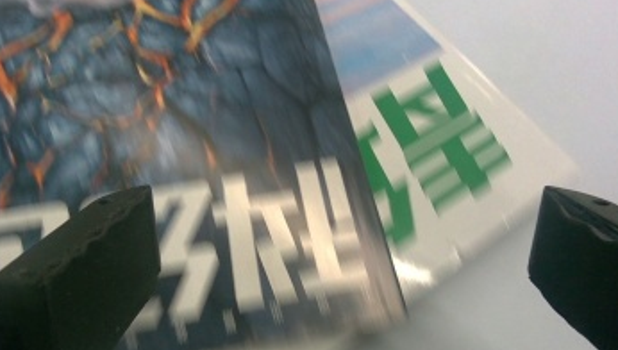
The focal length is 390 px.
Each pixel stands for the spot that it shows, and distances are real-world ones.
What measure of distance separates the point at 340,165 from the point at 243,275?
4.8 cm

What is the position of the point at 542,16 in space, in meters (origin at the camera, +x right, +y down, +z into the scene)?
(0.126, -0.085, 0.208)

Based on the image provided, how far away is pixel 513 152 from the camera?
0.146 m

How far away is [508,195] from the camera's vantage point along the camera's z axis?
0.136 meters

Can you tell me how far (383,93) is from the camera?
0.511 feet

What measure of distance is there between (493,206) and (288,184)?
7.1 centimetres

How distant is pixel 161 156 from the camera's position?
0.127 meters

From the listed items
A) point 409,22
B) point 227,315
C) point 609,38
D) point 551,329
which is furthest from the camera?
point 609,38

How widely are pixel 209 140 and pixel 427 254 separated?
0.082m

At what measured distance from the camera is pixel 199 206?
114 millimetres

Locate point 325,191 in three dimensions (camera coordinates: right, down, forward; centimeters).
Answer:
(0.6, 0.6, 12.7)

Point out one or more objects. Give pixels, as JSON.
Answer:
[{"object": "dark cover", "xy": [152, 97]}]

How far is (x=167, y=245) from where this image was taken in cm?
10.8

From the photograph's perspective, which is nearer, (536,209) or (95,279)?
(95,279)

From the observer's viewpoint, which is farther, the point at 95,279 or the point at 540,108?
the point at 540,108

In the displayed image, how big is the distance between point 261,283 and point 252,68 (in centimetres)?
8.0

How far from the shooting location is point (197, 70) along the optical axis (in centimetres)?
14.6

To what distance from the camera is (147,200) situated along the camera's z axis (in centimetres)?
7.9
